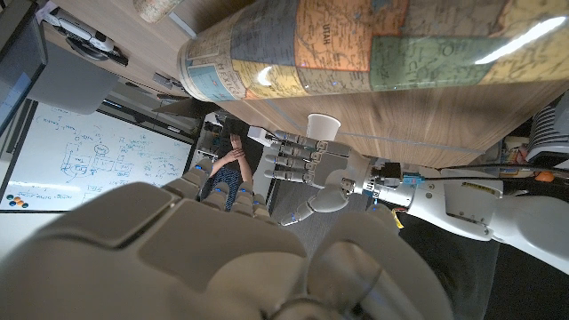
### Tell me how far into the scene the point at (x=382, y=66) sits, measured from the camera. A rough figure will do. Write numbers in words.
five inches

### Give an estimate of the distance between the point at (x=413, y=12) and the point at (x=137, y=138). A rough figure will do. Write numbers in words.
eighty inches

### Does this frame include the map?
yes

